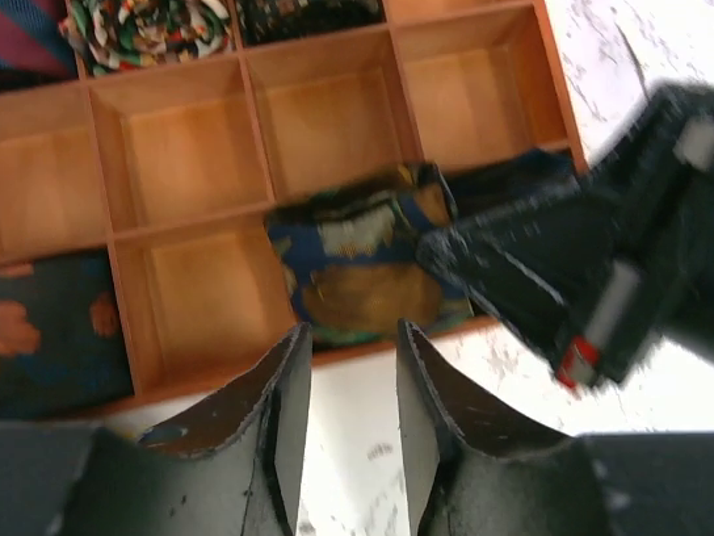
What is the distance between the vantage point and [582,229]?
18.2 cm

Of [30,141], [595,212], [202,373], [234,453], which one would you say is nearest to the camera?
[234,453]

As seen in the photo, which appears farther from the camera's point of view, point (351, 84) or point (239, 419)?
point (351, 84)

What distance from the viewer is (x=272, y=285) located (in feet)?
1.013

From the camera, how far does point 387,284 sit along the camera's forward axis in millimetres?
231

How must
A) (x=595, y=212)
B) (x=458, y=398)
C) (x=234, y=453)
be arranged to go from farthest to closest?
(x=595, y=212)
(x=458, y=398)
(x=234, y=453)

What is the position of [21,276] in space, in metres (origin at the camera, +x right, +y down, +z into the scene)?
(-0.150, 0.004, 0.229)

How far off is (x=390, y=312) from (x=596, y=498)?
0.659 ft

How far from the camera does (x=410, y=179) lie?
0.243 meters

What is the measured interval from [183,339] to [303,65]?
175mm

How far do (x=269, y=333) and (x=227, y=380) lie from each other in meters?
0.048

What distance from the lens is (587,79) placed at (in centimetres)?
33.8

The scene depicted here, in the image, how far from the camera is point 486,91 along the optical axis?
32.8cm

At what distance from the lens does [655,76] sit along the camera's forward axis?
340 mm

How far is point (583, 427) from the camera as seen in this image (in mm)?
317

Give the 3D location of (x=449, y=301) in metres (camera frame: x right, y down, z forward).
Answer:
(0.042, 0.015, 0.236)

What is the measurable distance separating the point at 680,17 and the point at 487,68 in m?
0.142

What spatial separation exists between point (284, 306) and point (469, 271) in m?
0.128

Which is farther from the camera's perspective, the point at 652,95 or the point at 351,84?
the point at 351,84

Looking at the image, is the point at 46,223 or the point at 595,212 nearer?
the point at 595,212

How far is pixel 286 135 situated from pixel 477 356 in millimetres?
179

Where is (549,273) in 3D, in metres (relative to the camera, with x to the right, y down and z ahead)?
(0.072, 0.002, 0.193)

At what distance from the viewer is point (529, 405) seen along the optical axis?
31.6cm
